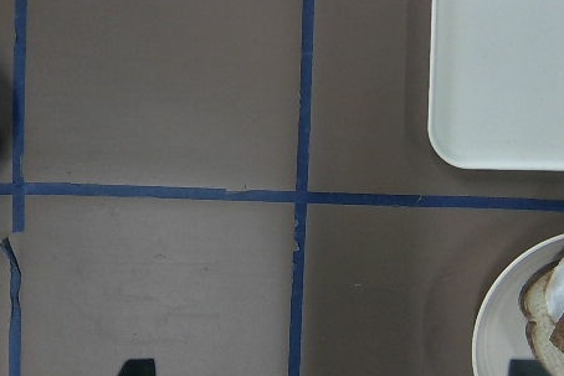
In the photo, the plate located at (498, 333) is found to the right of the gripper.
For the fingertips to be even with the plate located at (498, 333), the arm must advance 32 cm.
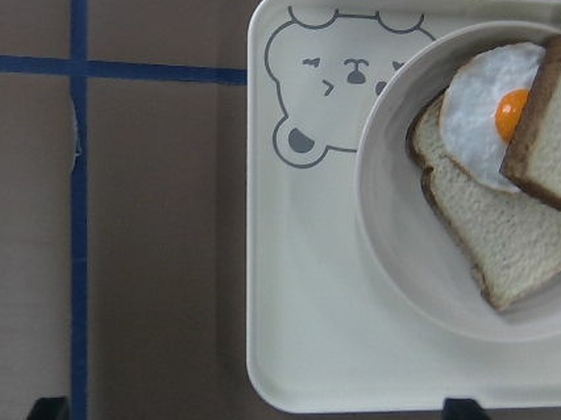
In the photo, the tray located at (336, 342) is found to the right of the gripper.
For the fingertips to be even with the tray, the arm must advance 24 cm.
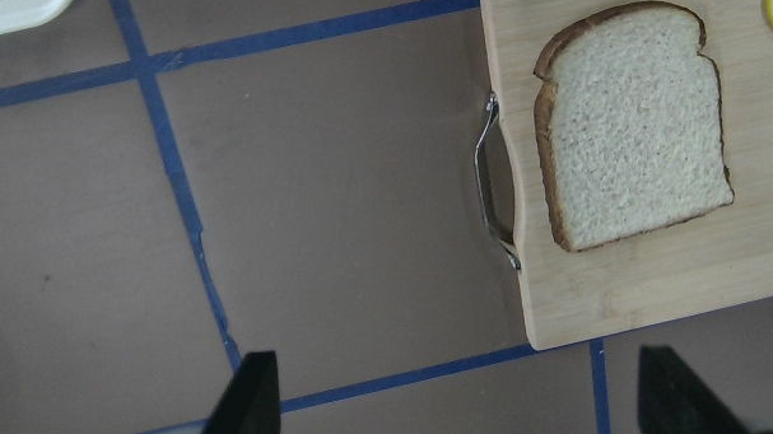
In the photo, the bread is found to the right of the gripper.
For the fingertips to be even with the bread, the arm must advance 18 cm.
